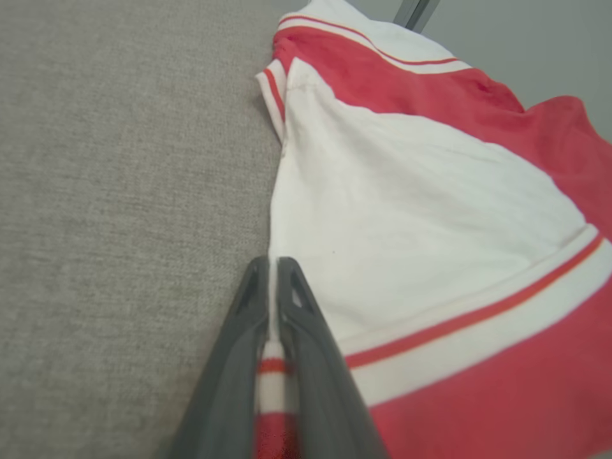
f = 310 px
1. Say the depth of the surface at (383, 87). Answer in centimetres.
18.8
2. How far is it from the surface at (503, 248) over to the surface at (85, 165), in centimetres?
15.9
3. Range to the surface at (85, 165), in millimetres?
98
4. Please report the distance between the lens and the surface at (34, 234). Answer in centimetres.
8.0
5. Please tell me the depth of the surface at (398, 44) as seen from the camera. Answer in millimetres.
239
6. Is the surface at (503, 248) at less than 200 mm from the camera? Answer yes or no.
Yes
